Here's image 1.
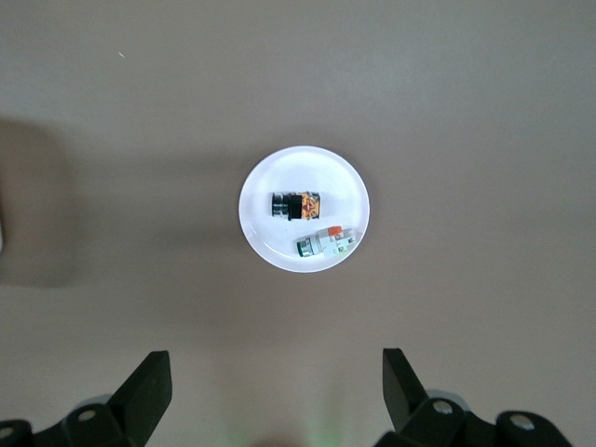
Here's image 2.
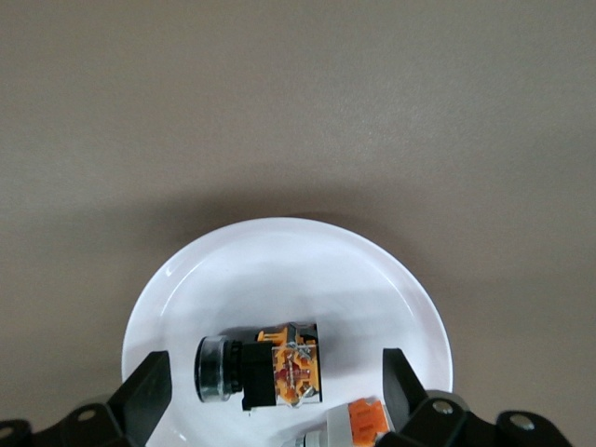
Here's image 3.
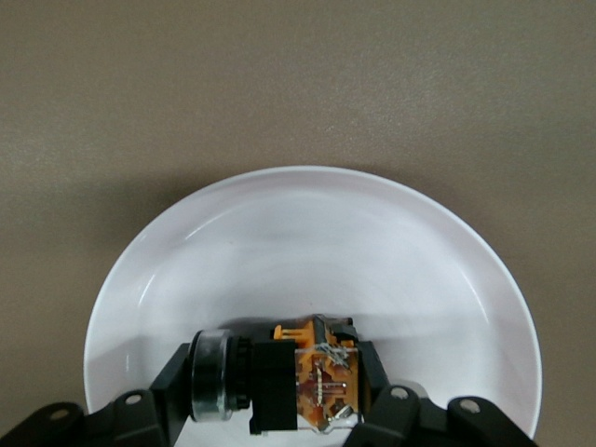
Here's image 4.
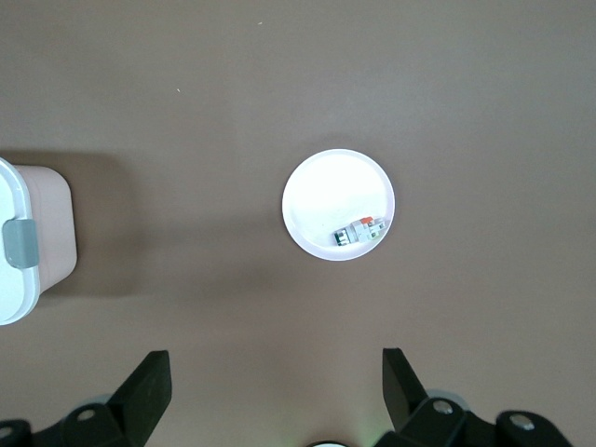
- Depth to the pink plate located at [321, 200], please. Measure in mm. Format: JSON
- {"estimate_mm": 603}
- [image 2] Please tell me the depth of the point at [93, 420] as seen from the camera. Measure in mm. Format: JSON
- {"estimate_mm": 101}
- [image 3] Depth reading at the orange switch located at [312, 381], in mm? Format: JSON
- {"estimate_mm": 136}
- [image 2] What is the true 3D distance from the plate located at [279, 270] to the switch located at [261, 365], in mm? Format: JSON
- {"estimate_mm": 51}
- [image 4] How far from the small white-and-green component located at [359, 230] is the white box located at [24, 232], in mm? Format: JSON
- {"estimate_mm": 471}
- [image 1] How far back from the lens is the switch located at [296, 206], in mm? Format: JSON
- {"estimate_mm": 499}
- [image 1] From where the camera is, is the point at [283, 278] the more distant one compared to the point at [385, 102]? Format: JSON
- {"estimate": true}
